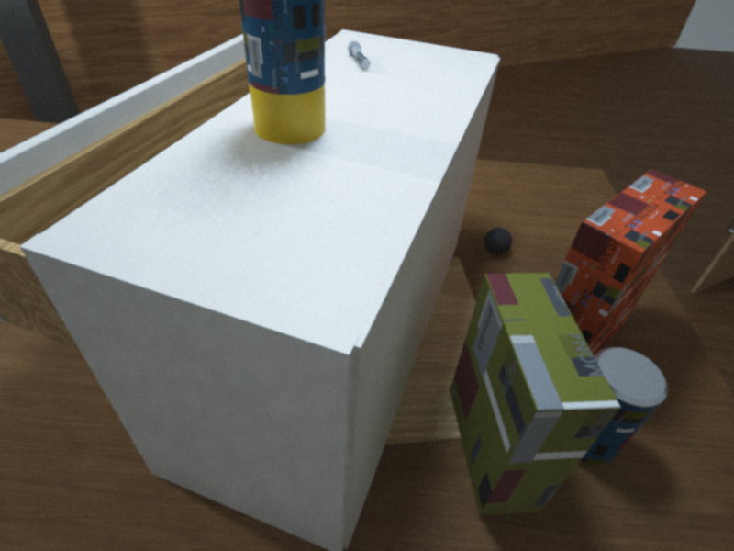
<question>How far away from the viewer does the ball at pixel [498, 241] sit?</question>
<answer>28.1 in</answer>
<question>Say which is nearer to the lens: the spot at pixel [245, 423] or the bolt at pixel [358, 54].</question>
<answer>the spot at pixel [245, 423]</answer>
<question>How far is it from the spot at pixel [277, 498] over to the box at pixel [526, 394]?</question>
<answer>8.5 in</answer>
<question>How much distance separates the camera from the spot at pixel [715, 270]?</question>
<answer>70.7 in</answer>
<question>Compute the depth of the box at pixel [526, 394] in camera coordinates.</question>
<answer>13.3 in</answer>
